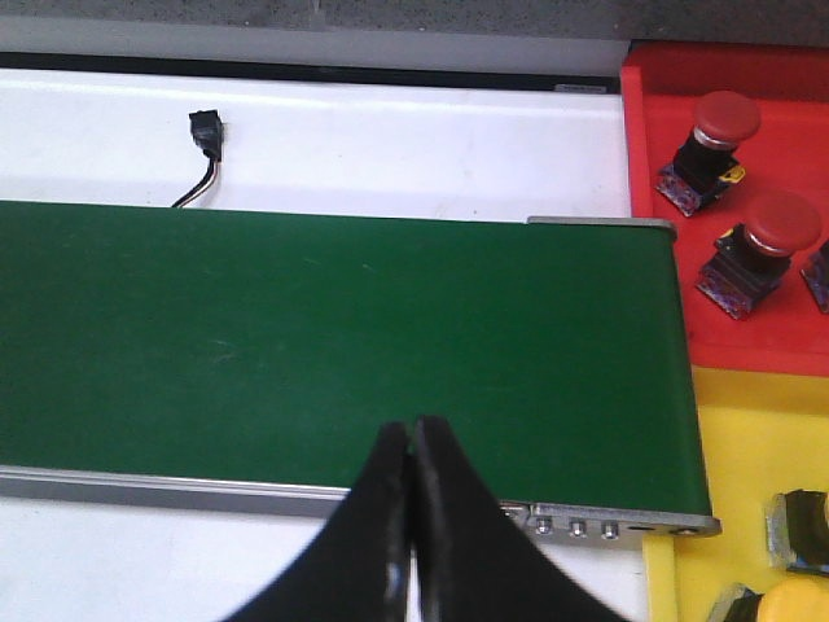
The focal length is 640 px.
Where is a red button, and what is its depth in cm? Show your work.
Location: (727, 115)
Edges: (694, 117), (759, 117)
Size in the image = 759 - 694 = 65 px
True size ≈ 3.5 cm
Distance from the camera = focal length · true size / size in the image = 640 · 3.5 / 65 = 34.5 cm
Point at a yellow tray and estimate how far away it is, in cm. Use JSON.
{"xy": [764, 421], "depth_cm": 35.3}
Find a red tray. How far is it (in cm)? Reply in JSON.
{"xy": [784, 337], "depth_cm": 37.6}
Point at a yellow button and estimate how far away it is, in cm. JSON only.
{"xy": [798, 599], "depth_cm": 24.7}
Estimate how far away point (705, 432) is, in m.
0.352
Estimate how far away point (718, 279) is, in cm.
37.5
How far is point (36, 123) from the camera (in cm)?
48.8
